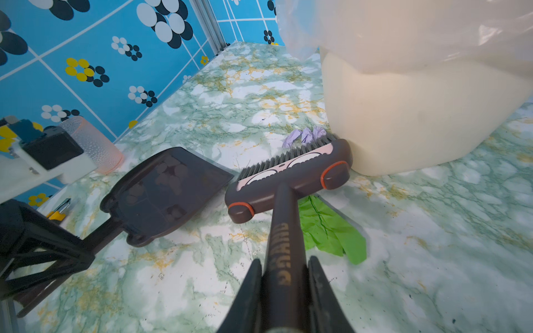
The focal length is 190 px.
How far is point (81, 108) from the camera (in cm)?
45.2
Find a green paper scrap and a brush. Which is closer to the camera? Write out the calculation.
Green paper scrap: pixel (330, 234), depth ≈ 23.2 cm
Brush: pixel (311, 168), depth ≈ 15.7 cm
Compare the depths: 15.7 < 23.2
Closer: brush
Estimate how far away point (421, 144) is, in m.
0.20
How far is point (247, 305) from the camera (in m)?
0.06
